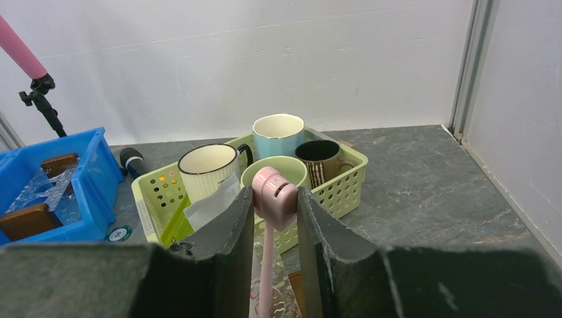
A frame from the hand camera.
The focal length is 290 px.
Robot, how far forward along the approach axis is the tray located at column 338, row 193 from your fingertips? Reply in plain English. Still 0.129m.
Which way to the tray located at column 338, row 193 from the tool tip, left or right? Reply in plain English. Pretty sure it's right.
